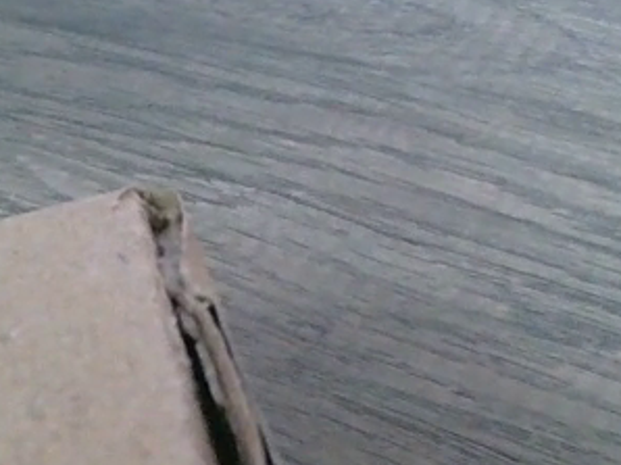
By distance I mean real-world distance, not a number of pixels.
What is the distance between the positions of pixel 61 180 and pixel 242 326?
69 mm

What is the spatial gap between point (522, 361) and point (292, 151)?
0.08 metres

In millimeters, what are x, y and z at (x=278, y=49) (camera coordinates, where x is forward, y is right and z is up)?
(230, -9, 50)

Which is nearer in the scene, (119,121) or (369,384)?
(369,384)

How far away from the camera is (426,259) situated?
0.17 m

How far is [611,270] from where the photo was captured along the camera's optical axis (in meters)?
0.17

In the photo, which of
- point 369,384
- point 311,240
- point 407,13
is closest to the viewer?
point 369,384

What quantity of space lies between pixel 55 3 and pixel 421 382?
177mm

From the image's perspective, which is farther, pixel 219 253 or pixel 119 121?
pixel 119 121

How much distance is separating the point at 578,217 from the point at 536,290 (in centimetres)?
2.2

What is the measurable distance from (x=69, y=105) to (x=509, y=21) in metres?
0.12

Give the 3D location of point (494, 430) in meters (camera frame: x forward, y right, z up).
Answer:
(0.147, 0.034, -0.036)

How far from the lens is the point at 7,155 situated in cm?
21.5

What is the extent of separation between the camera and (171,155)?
0.679ft

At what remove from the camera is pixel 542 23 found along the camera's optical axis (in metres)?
0.22

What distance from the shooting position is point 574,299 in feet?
0.54

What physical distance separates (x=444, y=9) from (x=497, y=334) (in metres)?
0.11

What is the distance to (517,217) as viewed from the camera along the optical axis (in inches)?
7.07

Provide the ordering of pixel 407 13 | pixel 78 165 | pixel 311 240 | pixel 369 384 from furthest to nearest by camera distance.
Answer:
pixel 407 13
pixel 78 165
pixel 311 240
pixel 369 384

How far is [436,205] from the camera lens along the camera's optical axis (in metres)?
0.18

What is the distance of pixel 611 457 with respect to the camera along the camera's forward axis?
0.463 ft

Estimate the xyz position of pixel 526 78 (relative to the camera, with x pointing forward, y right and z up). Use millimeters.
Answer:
(209, 54, 38)

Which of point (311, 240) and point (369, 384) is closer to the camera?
point (369, 384)
